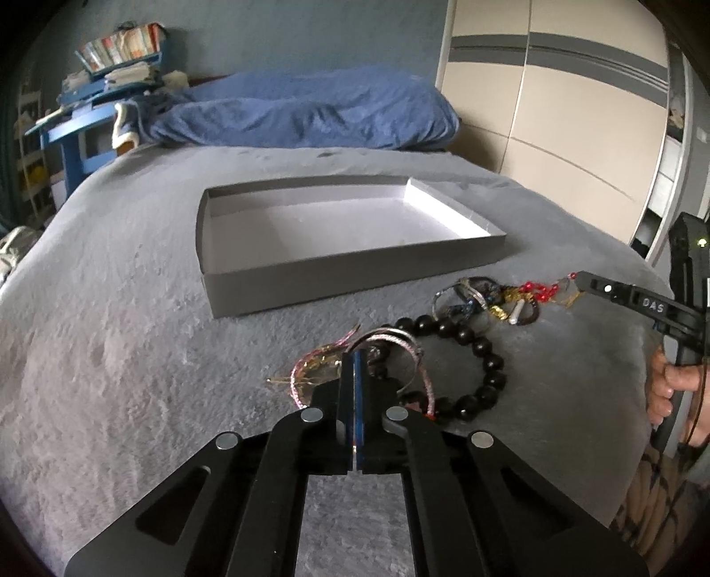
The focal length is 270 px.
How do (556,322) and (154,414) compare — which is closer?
(154,414)

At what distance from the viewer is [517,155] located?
1.213 metres

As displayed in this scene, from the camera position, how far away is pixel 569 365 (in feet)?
0.531

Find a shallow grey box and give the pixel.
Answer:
(355, 266)

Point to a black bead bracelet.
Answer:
[479,355]

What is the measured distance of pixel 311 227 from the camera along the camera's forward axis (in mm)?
284

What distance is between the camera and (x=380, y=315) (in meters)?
0.190

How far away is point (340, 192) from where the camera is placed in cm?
34.9

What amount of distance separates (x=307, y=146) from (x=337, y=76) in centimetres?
48.5

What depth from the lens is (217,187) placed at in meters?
0.271

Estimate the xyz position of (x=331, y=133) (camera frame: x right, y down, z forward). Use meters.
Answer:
(-0.088, -0.584, 0.880)

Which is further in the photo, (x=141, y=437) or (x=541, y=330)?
(x=541, y=330)

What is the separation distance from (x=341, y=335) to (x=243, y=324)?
6.4 centimetres

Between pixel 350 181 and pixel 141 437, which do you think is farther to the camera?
pixel 350 181

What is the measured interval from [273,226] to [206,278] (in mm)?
152

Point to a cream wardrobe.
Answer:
(577,111)

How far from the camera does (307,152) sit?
0.670 metres

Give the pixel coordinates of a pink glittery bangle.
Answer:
[390, 339]

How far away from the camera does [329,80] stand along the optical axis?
0.943 metres

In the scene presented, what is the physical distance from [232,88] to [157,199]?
0.926m

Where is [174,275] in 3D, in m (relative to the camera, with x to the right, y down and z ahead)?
(-0.154, -0.015, 0.197)
